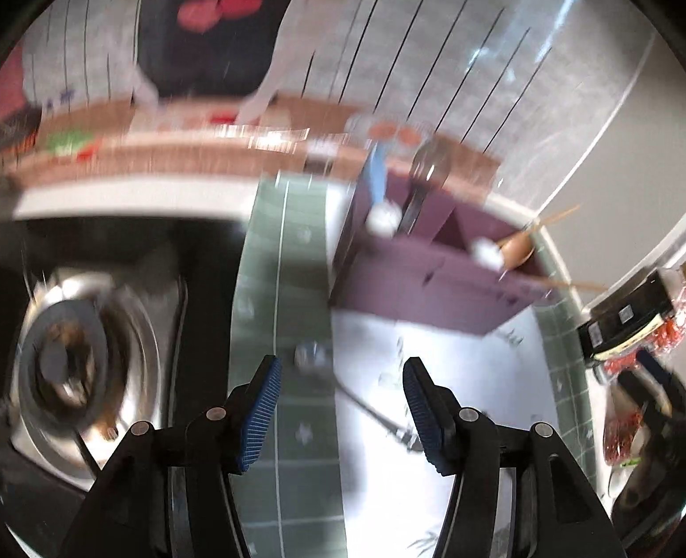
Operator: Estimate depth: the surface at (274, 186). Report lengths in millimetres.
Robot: 307
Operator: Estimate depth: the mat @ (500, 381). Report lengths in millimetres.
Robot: 248
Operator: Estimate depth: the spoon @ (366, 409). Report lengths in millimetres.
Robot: 201
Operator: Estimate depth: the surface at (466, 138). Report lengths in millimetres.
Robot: 288
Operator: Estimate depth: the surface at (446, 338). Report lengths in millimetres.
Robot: 258
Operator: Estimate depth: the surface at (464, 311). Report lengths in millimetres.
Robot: 226
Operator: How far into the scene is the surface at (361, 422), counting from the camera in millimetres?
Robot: 194
